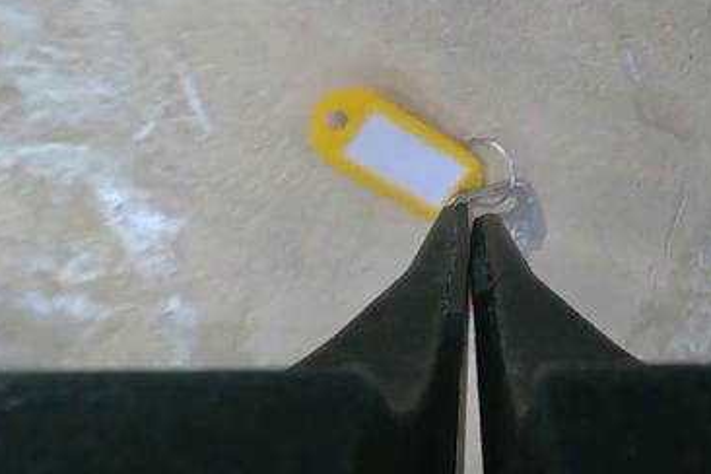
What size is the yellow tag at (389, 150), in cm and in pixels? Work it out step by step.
Real size: about 4.4 cm
Edges: (315, 105), (458, 192)
Size in the image = sqrt((458 - 315)^2 + (192 - 105)^2) = 167 px
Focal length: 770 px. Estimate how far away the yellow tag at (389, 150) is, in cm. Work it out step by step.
Depth = focal length * real size / size in the image = 770 * 4.4 / 167 = 20.3 cm
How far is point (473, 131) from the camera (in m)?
0.202
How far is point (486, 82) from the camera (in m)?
0.199
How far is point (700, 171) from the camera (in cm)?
20.4
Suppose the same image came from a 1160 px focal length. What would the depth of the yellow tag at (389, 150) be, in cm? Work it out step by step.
Depth = focal length * real size / size in the image = 1160 * 4.4 / 167 = 30.6 cm
